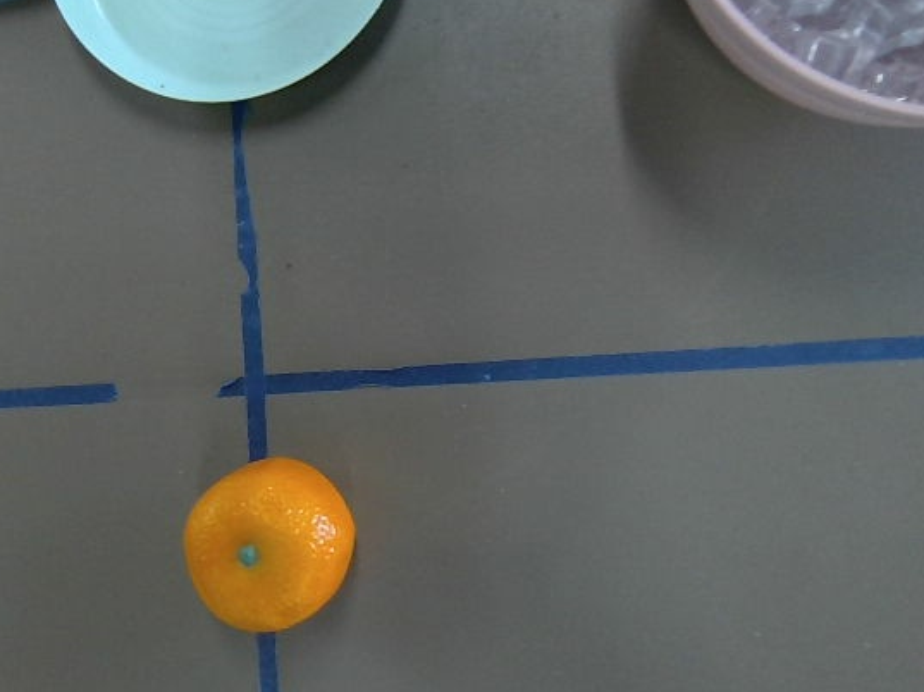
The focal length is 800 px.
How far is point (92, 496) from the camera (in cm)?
40.4
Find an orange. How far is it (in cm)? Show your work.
Position in the image: (269, 537)
Edges: (193, 583), (346, 507)
Span in pixels = √((346 − 193)² + (583 − 507)²) = 171 px
Actual span ≈ 7.2 cm
Distance = focal length × actual span / span in pixels = 800 × 7.2 / 171 = 33.7 cm
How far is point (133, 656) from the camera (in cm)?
39.8
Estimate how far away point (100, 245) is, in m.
0.407
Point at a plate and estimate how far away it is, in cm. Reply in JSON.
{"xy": [207, 4], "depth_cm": 39.9}
